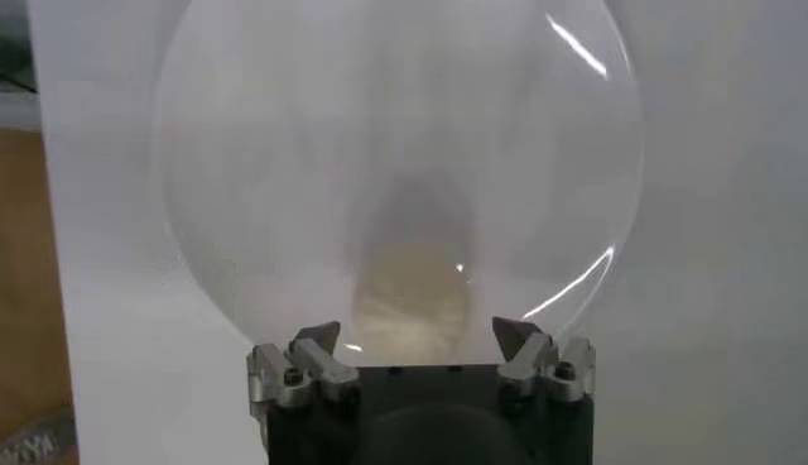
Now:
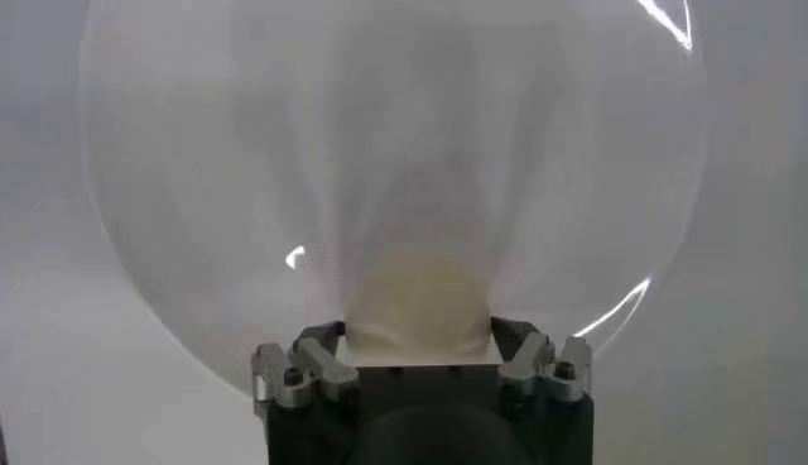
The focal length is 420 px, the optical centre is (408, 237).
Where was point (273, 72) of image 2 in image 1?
[297, 99]
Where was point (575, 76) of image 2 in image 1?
[541, 103]
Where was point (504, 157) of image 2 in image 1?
[483, 168]
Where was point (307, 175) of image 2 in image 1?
[322, 181]
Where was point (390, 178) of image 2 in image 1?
[390, 185]
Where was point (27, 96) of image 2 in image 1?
[104, 117]
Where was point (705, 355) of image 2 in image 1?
[659, 340]
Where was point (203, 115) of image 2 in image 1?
[241, 132]
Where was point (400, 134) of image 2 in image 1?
[398, 149]
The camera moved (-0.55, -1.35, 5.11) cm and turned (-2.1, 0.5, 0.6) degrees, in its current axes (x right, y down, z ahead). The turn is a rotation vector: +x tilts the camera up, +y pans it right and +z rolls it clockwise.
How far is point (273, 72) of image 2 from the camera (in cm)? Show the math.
Same point in image 1: (297, 99)
Lens distortion: small
Without the rotation = (297, 99) rotated by (2.1, -0.5, -0.6) degrees = (290, 83)
Disparity in x = 290 − 273 = 17 px
Pixels from centre = 290 − 408 = -118 px
Depth = (focal length × move right − pixels from centre × move ahead) ÷ disparity = (420 × (-0.55) − (-118) × 5.11) ÷ 17 = (-231 − (-602.98)) ÷ 17 = 371.98 ÷ 17 = 21.9 cm
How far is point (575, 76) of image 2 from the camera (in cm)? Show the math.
Same point in image 1: (541, 103)
Lens distortion: small
Without the rotation = (541, 103) rotated by (2.1, -0.5, -0.6) degrees = (537, 85)
Disparity in x = 537 − 575 = -38 px
Pixels from centre = 537 − 408 = 129 px
Depth = (focal length × move right − pixels from centre × move ahead) ÷ disparity = (420 × (-0.55) − 129 × 5.11) ÷ (-38) = (-231 − 659.19) ÷ (-38) = -890.19 ÷ (-38) = 23.4 cm
